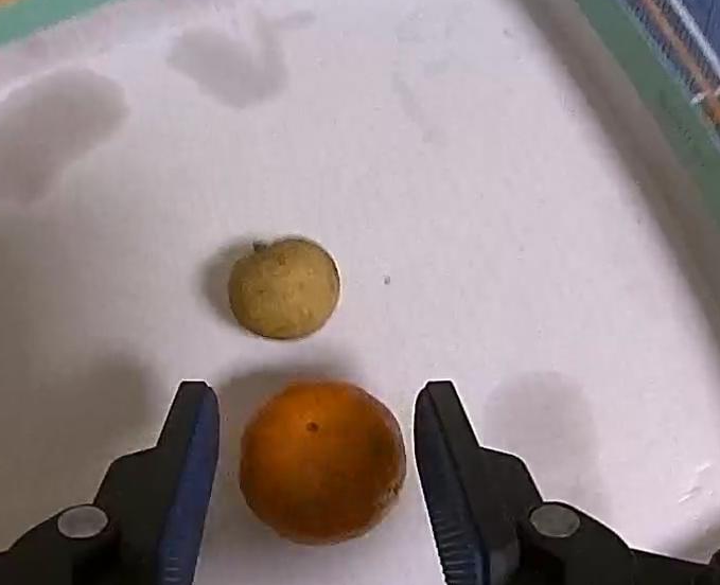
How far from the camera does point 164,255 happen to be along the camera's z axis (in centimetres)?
17.4

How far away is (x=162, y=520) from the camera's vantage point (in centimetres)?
7.8

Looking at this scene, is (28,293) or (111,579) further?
(28,293)

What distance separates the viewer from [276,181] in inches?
7.10

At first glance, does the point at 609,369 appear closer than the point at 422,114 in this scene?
Yes

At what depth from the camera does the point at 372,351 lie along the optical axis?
0.162 metres

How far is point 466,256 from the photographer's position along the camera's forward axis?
0.558 ft

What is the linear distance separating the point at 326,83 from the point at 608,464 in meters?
0.136

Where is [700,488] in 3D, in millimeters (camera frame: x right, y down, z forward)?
(87, 51, 145)

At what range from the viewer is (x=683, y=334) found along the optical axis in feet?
0.522

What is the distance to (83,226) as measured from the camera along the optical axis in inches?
7.03

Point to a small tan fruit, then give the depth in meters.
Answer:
[283, 287], 0.145 meters

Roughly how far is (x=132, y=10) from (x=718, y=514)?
233 millimetres

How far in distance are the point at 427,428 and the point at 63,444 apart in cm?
10.2

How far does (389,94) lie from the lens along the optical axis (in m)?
0.189

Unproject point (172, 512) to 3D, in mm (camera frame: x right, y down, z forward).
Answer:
(-24, 30, 80)

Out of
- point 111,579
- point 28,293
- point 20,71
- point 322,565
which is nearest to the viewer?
point 111,579

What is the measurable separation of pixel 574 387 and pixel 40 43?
0.653ft
